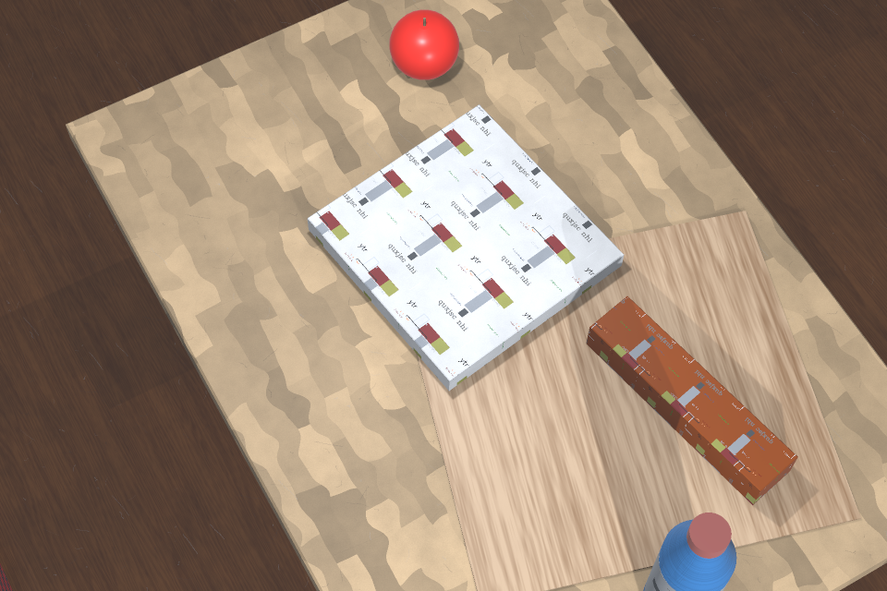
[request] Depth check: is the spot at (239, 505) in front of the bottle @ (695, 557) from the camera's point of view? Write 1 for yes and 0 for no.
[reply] 0
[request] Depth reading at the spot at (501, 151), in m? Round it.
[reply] 1.4
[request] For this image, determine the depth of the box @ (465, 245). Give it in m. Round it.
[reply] 1.4
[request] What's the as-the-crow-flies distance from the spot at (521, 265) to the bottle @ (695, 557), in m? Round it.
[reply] 0.3
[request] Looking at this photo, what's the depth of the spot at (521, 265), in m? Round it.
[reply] 1.4
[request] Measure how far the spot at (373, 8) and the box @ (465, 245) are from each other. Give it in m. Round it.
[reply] 0.3
